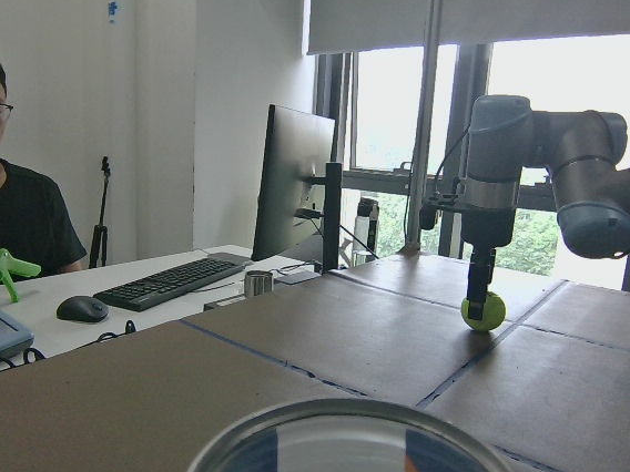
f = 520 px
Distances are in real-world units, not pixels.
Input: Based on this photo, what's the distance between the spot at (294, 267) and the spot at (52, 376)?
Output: Best guess: 995 mm.
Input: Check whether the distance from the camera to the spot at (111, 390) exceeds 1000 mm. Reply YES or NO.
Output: NO
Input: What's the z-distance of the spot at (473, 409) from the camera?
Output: Around 580 mm.
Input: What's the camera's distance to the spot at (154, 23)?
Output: 2391 mm.
